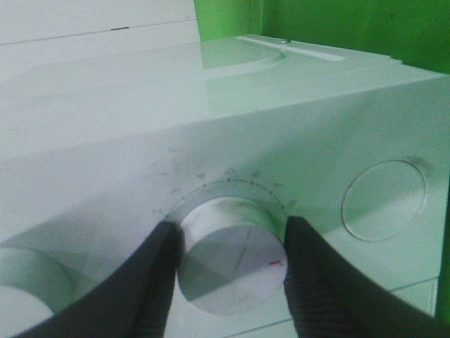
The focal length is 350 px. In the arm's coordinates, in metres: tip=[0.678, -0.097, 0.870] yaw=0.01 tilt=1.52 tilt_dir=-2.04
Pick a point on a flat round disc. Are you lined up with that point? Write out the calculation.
Flat round disc: at (383, 200)
Spot straight below the gripper: (226, 247)
Error right in the picture ≈ -0.009 m, ignoring height (the point only appears right of the landing spot because of the viewpoint)
Error up in the picture ≈ -0.009 m, ignoring height (the point only appears above the landing spot because of the viewpoint)
Picture right, in the arm's axes = (cos(yaw), sin(yaw)) = (cos(0.01), sin(0.01)) = (1.000, 0.010)
Picture up, in the arm's axes = (-sin(yaw), cos(yaw)) = (-0.010, 1.000)
Move = error right × picture right + error up × picture up = -0.009 × (1.000, 0.010) + (-0.009) × (-0.010, 1.000) = (-0.009, -0.009) m
Goal = tip + move = (0.678, -0.097) + (-0.009, -0.009) = (0.669, -0.106) m
Distance to move = √((-0.009)² + (-0.009)²) = 0.013 m
Lined up (within 0.02 m)? 0.013 < 0.02, so yes
